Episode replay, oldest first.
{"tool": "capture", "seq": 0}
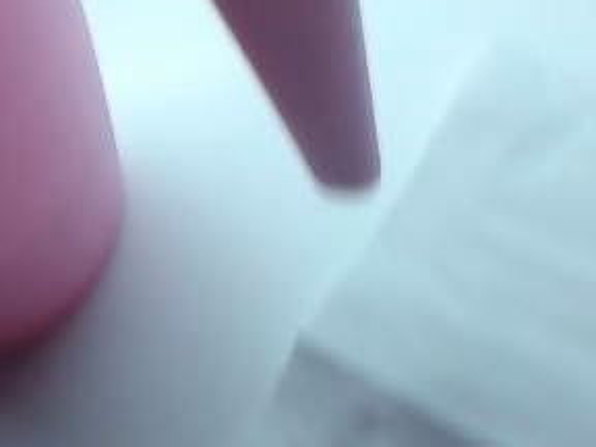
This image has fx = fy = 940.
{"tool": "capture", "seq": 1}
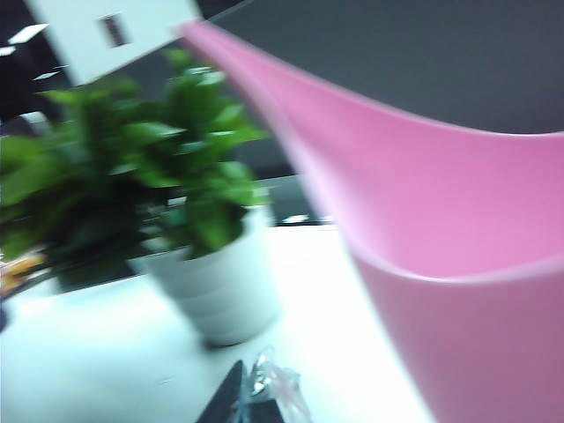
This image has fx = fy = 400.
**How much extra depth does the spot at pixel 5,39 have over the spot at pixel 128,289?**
1.829m.

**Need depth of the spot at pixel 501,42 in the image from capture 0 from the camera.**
0.245m.

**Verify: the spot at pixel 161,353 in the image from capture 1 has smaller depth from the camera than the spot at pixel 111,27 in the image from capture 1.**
Yes.

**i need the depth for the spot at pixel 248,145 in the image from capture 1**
0.806m.

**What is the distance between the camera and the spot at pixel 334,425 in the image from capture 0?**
0.203m.

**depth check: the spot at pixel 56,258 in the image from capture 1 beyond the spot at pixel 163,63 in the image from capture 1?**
No.

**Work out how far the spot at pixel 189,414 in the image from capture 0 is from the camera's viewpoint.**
0.213m.

